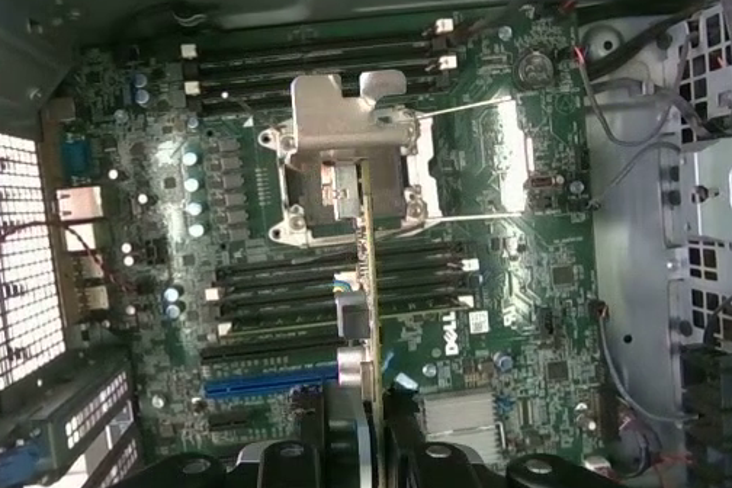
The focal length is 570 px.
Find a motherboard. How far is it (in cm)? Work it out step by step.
Location: (231, 262)
Edges: (70, 267), (591, 230)
Span in pixels = sqrt((591 - 70)**2 + (267 - 230)**2) = 522 px
Actual span ~ 30.5 cm
Depth = focal length * actual span / span in pixels = 570 * 30.5 / 522 = 33.3 cm
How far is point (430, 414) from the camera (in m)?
0.343
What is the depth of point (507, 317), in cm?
34.5
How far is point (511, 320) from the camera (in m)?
0.346
